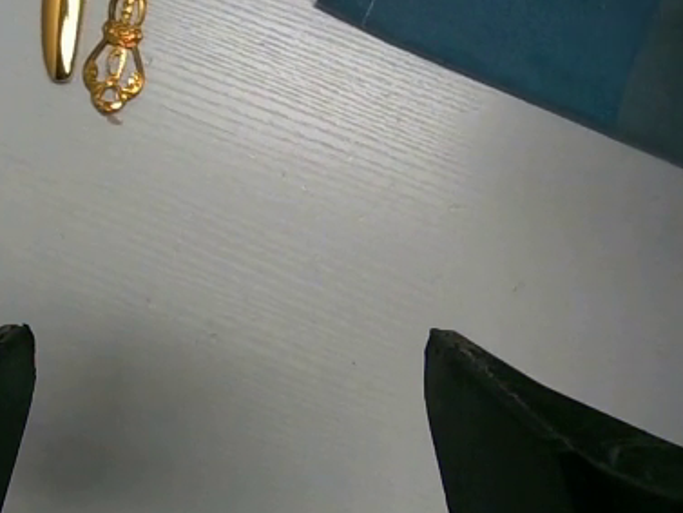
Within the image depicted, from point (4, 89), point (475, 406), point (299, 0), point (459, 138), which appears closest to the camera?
point (475, 406)

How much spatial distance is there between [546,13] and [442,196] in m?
0.093

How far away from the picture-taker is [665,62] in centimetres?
34.6

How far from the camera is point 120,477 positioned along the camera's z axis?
0.314 meters

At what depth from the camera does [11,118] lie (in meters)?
0.289

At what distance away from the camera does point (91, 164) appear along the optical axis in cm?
29.8

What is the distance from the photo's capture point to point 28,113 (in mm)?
290

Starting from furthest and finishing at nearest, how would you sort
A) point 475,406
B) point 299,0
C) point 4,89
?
point 299,0
point 4,89
point 475,406

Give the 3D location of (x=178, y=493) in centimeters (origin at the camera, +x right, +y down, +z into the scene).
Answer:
(-7.5, 11.0, 32.0)

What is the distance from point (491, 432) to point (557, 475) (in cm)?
2.3

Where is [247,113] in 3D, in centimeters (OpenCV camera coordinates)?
(-4.2, -6.3, 31.0)

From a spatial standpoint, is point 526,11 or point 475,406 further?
point 526,11

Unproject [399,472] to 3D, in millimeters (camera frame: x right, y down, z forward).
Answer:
(27, 102, 341)

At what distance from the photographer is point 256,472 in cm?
32.7

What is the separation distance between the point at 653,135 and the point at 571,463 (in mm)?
300

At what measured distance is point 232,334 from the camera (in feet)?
1.044

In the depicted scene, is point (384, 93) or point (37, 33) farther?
point (384, 93)

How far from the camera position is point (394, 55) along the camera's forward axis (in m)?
0.321

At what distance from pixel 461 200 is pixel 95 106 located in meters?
0.168

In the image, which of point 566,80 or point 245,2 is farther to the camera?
point 566,80

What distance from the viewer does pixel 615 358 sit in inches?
14.09

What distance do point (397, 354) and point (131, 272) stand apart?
0.127 metres
